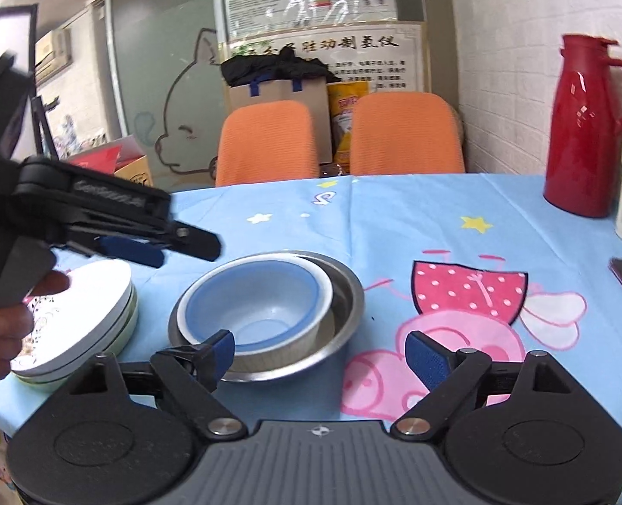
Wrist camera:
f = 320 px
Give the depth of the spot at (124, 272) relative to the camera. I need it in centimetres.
29.0 cm.

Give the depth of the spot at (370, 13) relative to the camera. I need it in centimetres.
110.9 cm.

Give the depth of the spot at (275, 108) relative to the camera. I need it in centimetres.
98.0 cm.

